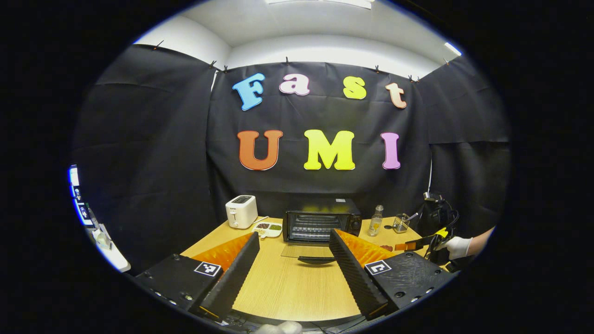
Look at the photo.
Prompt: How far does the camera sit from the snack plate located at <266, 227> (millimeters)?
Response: 707 mm

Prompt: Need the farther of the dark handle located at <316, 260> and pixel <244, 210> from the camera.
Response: pixel <244, 210>

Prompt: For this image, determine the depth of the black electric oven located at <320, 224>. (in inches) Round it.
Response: 27 in

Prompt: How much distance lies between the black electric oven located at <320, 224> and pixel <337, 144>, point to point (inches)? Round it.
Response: 22 in

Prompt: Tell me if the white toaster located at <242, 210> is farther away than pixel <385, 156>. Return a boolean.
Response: false

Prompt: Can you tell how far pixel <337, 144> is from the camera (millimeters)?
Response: 897 mm

